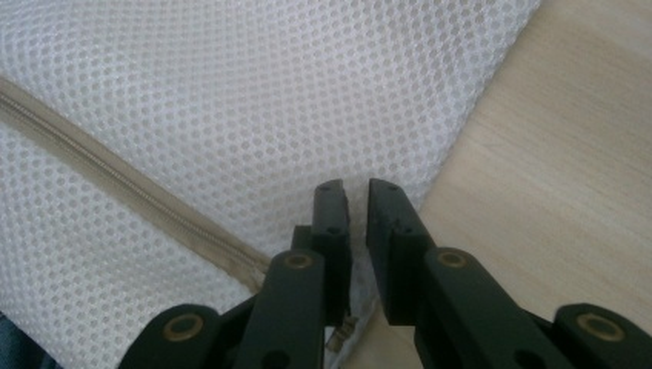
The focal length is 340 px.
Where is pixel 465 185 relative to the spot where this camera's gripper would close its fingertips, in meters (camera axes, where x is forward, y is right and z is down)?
(0.001, 0.039, -0.006)

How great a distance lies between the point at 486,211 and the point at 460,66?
0.05 m

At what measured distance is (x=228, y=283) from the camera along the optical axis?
3.98 inches

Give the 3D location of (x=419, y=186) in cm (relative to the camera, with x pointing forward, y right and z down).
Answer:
(10.3, 2.9, 0.1)

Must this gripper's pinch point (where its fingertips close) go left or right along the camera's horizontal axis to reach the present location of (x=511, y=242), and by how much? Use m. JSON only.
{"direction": "right", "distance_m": 0.053}

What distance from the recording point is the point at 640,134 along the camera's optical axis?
10.6 cm

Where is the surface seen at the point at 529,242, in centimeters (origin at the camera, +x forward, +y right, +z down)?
(10.9, 6.7, 1.9)

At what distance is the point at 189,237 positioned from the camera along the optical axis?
0.342ft

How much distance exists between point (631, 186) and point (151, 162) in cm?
15.5

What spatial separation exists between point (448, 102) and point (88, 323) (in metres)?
0.13

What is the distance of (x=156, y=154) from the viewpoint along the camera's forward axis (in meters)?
0.11

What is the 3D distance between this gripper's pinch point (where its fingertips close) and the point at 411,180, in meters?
0.02

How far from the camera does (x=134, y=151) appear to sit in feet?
0.37

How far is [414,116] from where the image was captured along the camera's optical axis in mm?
105

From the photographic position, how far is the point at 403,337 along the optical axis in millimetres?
99

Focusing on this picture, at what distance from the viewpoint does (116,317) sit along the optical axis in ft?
0.32

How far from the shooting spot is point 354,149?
0.10m

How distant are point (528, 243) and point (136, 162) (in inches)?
5.25

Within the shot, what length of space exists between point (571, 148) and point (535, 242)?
0.108 feet

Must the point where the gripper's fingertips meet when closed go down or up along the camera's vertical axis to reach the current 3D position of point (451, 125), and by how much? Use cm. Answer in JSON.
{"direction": "up", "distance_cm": 2.7}

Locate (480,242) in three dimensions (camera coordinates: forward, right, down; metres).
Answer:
(0.112, 0.052, 0.019)

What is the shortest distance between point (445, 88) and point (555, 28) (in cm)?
4.1
